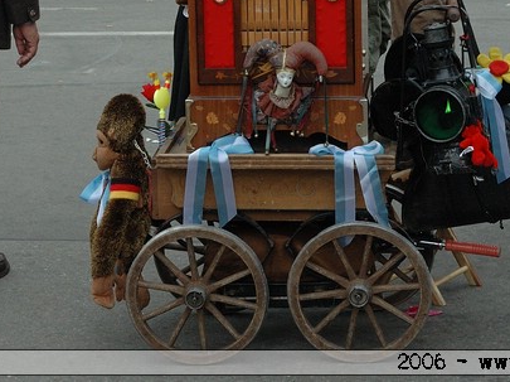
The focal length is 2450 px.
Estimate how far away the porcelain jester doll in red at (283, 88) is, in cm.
709.5
